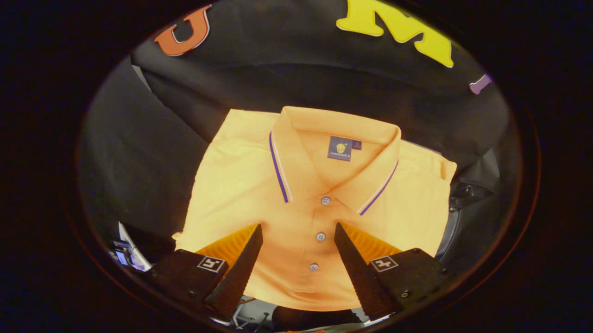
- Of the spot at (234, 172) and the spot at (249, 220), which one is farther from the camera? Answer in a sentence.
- I'd go with the spot at (234, 172).
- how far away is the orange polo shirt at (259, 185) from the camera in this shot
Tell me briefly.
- 150 millimeters or so.
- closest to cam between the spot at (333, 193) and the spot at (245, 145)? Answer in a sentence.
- The spot at (333, 193) is in front.
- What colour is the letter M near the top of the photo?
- The letter M is yellow.
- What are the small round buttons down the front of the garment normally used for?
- They are used to fasten the front opening of the garment.
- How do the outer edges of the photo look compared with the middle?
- The outer edges are almost completely black, while the middle is a brighter, rounded view.
